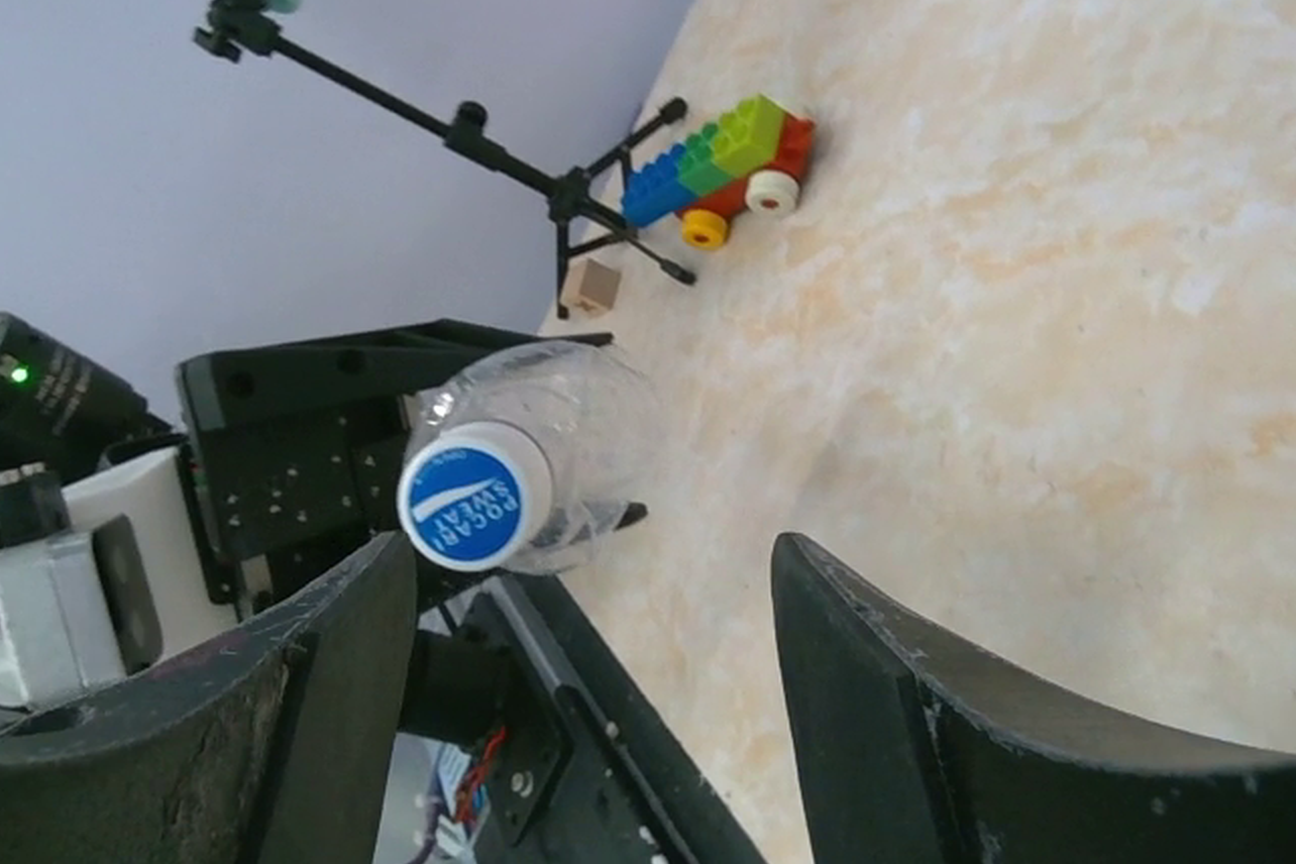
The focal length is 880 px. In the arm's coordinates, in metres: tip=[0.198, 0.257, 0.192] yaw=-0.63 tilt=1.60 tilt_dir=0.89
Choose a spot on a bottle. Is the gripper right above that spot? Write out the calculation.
Bottle: at (531, 451)
Going straight down, the gripper lands at: (1172, 781)
Error right in the picture ≈ -0.028 m
Error up in the picture ≈ 0.043 m
Picture right, in the arm's axes = (cos(yaw), sin(yaw)) = (cos(-0.63), sin(-0.63)) = (0.808, -0.589)
Picture up, in the arm's axes = (-sin(yaw), cos(yaw)) = (0.589, 0.808)
Move = error right · picture right + error up · picture up = -0.028 · (0.808, -0.589) + 0.043 · (0.589, 0.808) = (0.003, 0.051) m
Goal = tip + move = (0.198, 0.257) + (0.003, 0.051) = (0.201, 0.308) m
Length of the move = √(0.003² + 0.051²) = 0.051 m
Lined up (within 0.02 m)? 0.051 ≥ 0.02, so no
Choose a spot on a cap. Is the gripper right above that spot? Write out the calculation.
Cap: at (477, 479)
Going straight down, the gripper lands at: (1172, 781)
Error right in the picture ≈ -0.030 m
Error up in the picture ≈ 0.031 m
Picture right, in the arm's axes = (cos(yaw), sin(yaw)) = (cos(-0.63), sin(-0.63)) = (0.808, -0.589)
Picture up, in the arm's axes = (-sin(yaw), cos(yaw)) = (0.589, 0.808)
Move = error right · picture right + error up · picture up = -0.030 · (0.808, -0.589) + 0.031 · (0.589, 0.808) = (-0.006, 0.043) m
Goal = tip + move = (0.198, 0.257) + (-0.006, 0.043) = (0.192, 0.300) m
Length of the move = √((-0.006)² + 0.043²) = 0.043 m
Lined up (within 0.02 m)? 0.043 ≥ 0.02, so no
